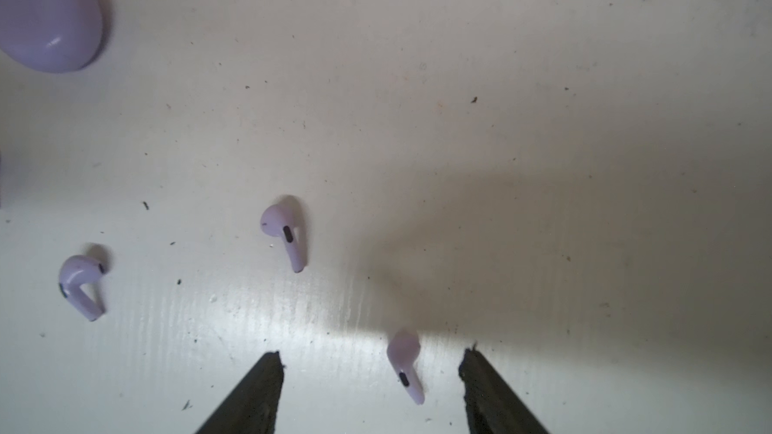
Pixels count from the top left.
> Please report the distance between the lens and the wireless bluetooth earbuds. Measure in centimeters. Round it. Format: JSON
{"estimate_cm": 14}
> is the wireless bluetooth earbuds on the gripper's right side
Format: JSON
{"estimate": true}
